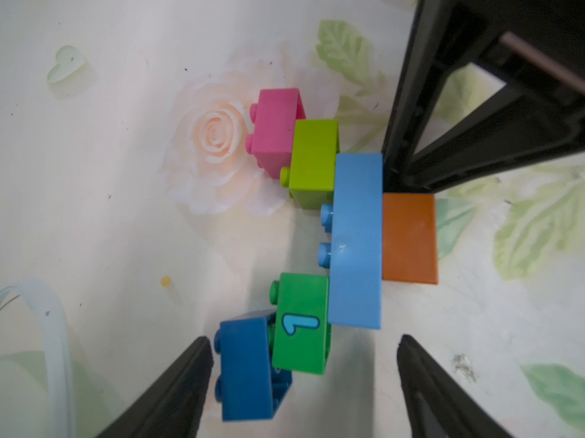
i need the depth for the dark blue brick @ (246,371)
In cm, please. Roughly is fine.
10

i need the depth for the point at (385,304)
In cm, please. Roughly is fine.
12

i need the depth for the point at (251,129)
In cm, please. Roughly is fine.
15

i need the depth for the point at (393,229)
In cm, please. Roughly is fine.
9

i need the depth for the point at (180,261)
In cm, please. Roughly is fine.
15

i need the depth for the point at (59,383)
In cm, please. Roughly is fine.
15

